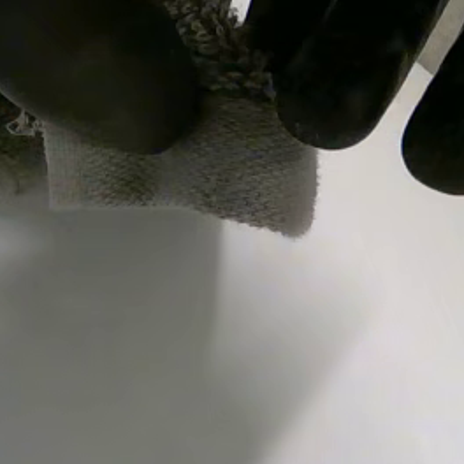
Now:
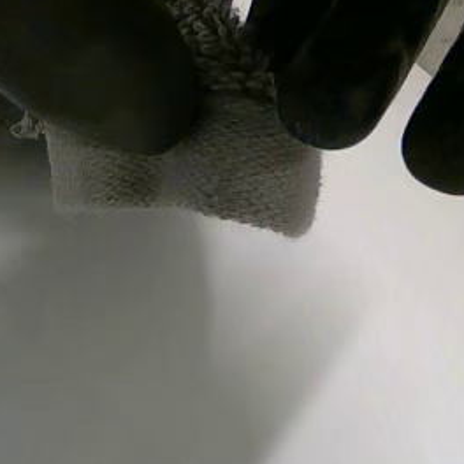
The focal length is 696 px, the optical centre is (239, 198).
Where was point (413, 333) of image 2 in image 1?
[455, 367]
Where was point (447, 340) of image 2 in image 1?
out of view
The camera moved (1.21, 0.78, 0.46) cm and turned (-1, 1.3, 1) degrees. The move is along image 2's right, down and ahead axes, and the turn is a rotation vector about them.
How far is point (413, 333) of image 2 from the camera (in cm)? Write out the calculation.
Same point in image 1: (455, 367)
Lens distortion: small
With the camera's turn undone = (455, 367) rotated by (1, -1.3, -1) degrees = (440, 349)
Parallax in x = 440 − 413 = 27 px
Pixels from centre = 440 − 239 = 201 px
Depth = (focal length × move right − pixels from centre × move ahead) ÷ parallax = (696 × 1.21 − 201 × 0.46) ÷ 27 = (842.16 − 92.46) ÷ 27 = 749.7 ÷ 27 = 27.8 cm
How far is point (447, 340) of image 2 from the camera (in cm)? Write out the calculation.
Same point in image 1: out of view, so can't triangulate
Depth ≈ 28.4 cm
